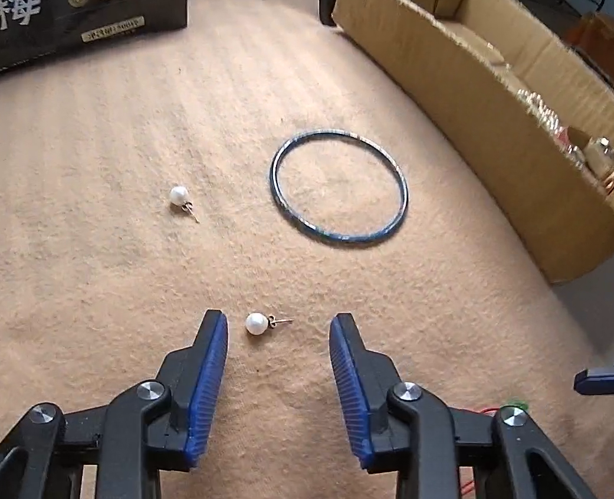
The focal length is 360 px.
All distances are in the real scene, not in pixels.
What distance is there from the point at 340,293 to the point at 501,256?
9.7 centimetres

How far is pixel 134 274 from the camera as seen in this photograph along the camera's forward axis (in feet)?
0.45

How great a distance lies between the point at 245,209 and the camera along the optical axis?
0.16 meters

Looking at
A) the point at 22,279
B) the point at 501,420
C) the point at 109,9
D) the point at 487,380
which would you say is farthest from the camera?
the point at 109,9

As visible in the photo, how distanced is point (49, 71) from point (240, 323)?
0.711ft

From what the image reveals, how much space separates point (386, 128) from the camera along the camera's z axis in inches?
8.00

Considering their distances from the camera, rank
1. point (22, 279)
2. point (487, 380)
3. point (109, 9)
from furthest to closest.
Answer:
point (109, 9) → point (487, 380) → point (22, 279)

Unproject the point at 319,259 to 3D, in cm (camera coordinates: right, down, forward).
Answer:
(0.5, 0.4, 15.7)

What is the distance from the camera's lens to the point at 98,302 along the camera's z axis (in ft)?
0.43

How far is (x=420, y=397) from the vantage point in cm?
7.9

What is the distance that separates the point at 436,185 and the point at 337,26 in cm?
16.3

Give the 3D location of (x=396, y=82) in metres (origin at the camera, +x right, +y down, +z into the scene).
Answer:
(0.064, -0.113, 0.226)

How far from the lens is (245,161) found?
0.17 m

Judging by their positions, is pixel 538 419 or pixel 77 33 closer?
pixel 538 419

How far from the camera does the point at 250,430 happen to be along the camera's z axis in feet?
0.40

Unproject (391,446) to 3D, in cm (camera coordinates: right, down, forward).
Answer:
(1.8, 4.1, 6.7)

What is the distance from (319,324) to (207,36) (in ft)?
0.69

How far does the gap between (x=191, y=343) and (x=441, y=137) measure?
0.18 m

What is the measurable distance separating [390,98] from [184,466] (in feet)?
0.73

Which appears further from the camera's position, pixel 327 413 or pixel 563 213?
pixel 563 213

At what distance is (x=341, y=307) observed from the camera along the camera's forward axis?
150mm

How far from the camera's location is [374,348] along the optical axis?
0.14 m

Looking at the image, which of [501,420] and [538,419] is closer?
[501,420]
